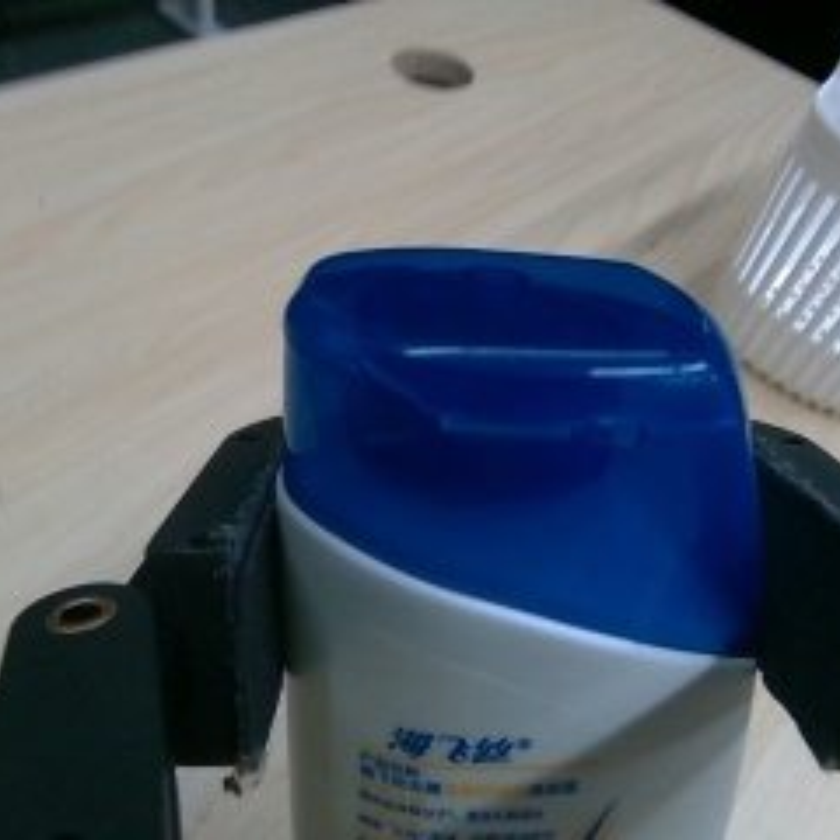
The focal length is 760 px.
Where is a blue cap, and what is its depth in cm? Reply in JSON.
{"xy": [519, 453], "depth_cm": 7.0}
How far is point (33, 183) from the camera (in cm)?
31.2
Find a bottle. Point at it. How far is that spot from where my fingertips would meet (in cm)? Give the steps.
Where the fingertips would meet: at (513, 463), depth ≈ 11.2 cm
Bottle: at (519, 509), depth ≈ 7.0 cm
Ahead = object depth − fingertip depth = 7.0 − 11.2 = -4.2 cm
Right of the fingertips ≈ -0.3 cm
Down from the fingertips ≈ 0.2 cm
Straight-line distance = √(ahead² + right² + down²) = √((-4.2)² + (-0.3)² + 0.2²) = 4.2 cm
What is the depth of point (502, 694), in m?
0.072
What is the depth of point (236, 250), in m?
0.310
